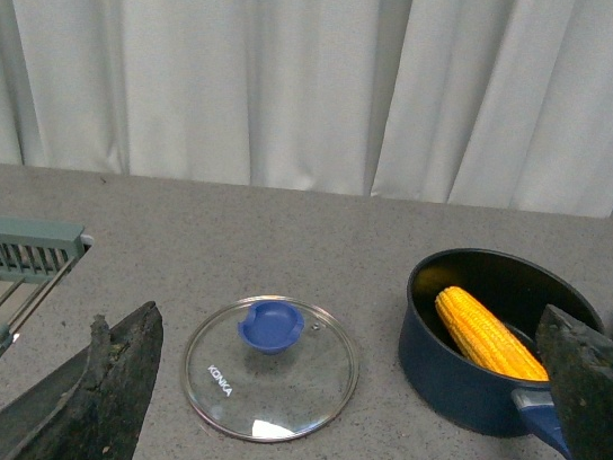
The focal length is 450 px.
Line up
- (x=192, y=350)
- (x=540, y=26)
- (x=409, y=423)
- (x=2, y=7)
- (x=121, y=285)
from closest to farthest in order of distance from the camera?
(x=409, y=423) < (x=192, y=350) < (x=121, y=285) < (x=540, y=26) < (x=2, y=7)

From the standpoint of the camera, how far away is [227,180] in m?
0.742

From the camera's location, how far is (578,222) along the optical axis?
715 mm

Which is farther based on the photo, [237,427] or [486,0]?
[486,0]

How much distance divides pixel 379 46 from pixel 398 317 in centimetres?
36.8

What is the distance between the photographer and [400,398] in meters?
0.413

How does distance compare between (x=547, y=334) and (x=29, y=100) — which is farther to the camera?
(x=29, y=100)

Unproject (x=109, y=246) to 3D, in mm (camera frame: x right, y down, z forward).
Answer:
(-258, 22, 587)

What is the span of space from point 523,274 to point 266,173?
0.426 meters

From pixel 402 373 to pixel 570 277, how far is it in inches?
12.10

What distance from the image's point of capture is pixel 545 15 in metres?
0.563

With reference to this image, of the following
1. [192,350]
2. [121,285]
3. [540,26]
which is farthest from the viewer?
[540,26]

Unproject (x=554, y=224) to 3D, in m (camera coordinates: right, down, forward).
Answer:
(0.390, -0.008, 0.703)

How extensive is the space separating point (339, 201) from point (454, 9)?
308 mm

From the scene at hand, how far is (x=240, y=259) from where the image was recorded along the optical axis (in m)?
0.577

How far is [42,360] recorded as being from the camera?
0.428 metres

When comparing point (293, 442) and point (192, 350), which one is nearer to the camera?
point (293, 442)

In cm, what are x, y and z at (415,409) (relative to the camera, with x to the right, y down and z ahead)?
(9.9, 16.3, 40.4)

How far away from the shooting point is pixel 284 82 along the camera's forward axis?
25.79 inches

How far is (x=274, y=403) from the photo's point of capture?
1.307 feet

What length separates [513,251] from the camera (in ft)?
2.071

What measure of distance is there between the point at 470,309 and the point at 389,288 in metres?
0.127

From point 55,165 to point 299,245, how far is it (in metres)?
0.454
